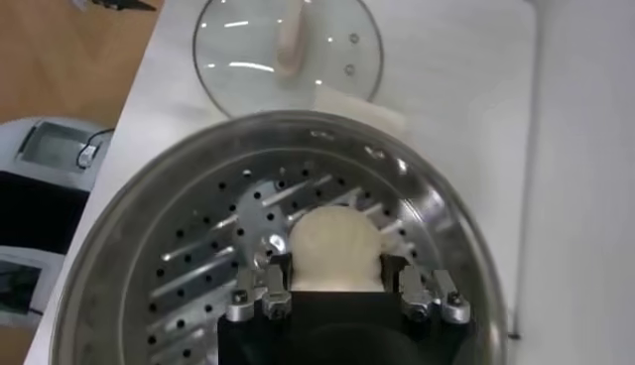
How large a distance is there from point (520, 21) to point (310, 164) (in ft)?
1.630

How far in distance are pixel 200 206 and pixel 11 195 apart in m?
0.741

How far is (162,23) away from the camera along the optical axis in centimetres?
48.6

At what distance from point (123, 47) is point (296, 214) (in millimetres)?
1224

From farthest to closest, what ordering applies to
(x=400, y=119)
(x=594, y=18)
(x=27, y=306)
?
1. (x=27, y=306)
2. (x=594, y=18)
3. (x=400, y=119)

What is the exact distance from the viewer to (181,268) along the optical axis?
0.922 ft

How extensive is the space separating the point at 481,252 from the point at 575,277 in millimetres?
243

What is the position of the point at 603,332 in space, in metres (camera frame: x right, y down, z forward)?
(0.290, 0.153, 0.332)

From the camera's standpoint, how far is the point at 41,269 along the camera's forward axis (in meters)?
0.853

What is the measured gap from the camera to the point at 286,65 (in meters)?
0.451

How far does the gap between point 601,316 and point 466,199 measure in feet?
0.640

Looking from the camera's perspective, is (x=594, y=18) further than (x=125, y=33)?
No

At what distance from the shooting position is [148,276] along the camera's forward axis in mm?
275

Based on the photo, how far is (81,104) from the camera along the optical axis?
3.657 ft

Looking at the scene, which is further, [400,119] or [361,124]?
[400,119]

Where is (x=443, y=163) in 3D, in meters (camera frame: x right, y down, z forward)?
(0.180, -0.031, 0.479)

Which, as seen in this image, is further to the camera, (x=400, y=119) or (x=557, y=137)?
(x=557, y=137)

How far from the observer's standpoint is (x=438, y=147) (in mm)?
483

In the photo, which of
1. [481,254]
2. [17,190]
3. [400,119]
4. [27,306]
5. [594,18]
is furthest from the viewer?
[27,306]

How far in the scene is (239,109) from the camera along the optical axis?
0.461m

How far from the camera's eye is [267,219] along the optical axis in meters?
0.297

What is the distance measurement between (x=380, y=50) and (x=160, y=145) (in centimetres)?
35.3

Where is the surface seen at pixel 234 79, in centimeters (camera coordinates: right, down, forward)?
(-12.6, -15.1, 47.1)
